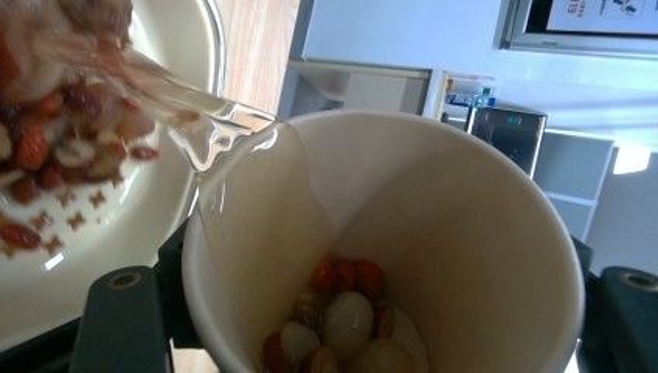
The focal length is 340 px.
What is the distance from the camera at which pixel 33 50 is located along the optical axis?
0.091 meters

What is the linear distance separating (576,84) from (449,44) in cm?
47.7

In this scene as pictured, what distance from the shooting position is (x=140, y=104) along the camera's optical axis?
0.430 feet

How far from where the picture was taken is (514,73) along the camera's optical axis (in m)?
1.264

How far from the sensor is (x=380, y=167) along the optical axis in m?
0.102

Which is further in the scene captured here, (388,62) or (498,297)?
(388,62)

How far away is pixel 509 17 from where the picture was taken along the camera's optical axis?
1261 mm

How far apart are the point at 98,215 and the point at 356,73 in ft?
4.796

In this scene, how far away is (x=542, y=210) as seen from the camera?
0.242 ft

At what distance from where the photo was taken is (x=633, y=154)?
1.735 meters

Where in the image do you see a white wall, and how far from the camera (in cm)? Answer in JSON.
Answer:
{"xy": [404, 31], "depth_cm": 140.2}

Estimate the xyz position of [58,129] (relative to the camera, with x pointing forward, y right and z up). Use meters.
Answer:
(0.104, -0.084, 0.018)

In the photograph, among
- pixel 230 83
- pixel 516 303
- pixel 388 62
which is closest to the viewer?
pixel 516 303

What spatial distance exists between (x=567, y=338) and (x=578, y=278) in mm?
12

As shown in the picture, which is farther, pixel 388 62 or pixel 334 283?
pixel 388 62

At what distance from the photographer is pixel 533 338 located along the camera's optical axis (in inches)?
2.59

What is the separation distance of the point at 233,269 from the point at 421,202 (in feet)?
0.193

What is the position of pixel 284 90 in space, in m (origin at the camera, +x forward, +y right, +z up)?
(1.607, -0.207, 0.454)
